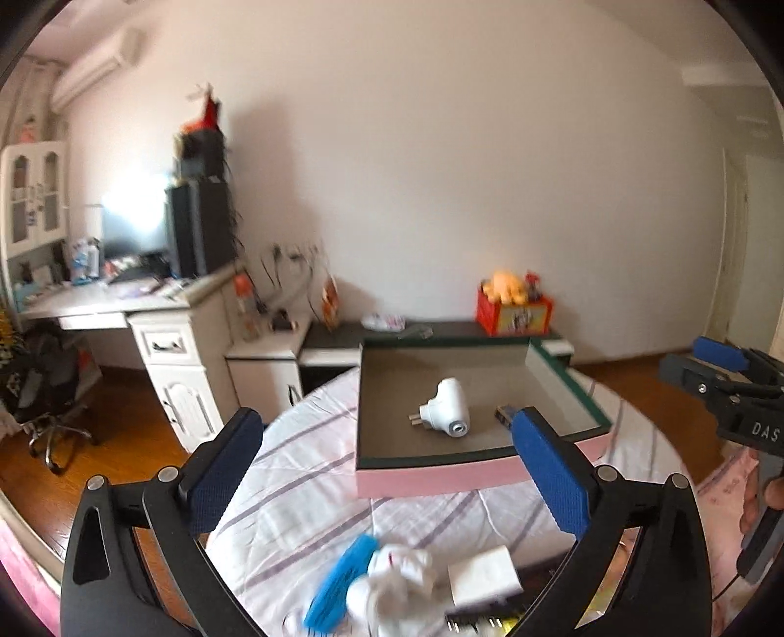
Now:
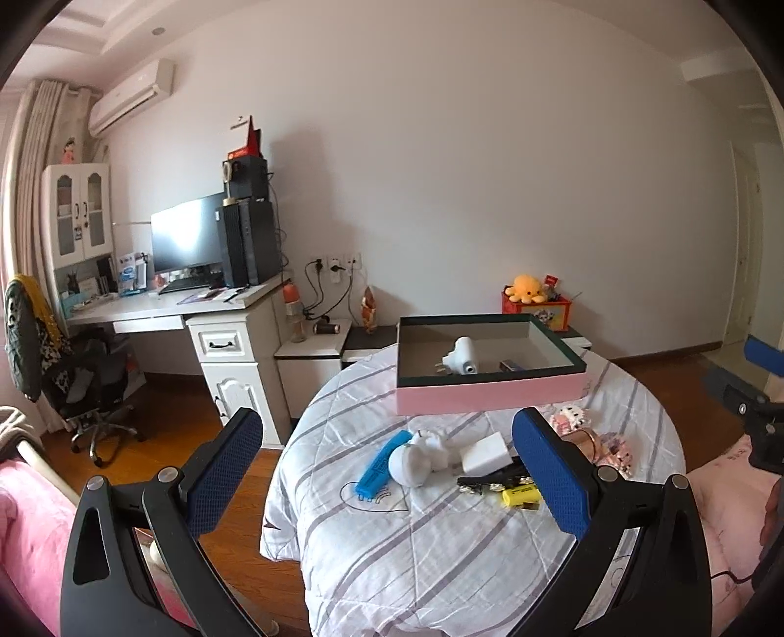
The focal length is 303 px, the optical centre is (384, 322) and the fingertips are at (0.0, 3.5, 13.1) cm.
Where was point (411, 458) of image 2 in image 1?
[379, 603]
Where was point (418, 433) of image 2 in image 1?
[389, 556]
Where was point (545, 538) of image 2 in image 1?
out of view
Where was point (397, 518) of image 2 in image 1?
out of view
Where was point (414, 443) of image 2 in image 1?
[383, 577]
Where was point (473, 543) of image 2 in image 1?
out of view
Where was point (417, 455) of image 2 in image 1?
[387, 599]
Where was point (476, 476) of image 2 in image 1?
[471, 610]
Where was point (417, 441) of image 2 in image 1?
[387, 572]
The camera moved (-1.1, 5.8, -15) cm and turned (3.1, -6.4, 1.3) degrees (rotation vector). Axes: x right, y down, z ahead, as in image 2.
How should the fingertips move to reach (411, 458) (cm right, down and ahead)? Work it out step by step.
Same point in image 1: (379, 603)
Lens distortion: too large to triangulate
Estimated depth ≈ 27.3 cm
Right of the camera ≈ 2.6 cm
Down from the camera ≈ 13.3 cm
From the fingertips = (right, down, depth) - fingertips = (2.6, 13.3, 27.3) - (0.0, 3.5, 13.1) = (2.6, 9.8, 14.2) cm
Would closing now pinch that exact spot? no
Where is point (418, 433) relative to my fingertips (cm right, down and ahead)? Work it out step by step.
Same point in image 1: (389, 556)
Lens distortion: too large to triangulate
Estimated depth ≈ 30.8 cm
Right of the camera ≈ 3.6 cm
Down from the camera ≈ 12.0 cm
From the fingertips = (right, down, depth) - fingertips = (3.6, 12.0, 30.8) - (0.0, 3.5, 13.1) = (3.6, 8.5, 17.7) cm
Would closing now pinch that exact spot? no
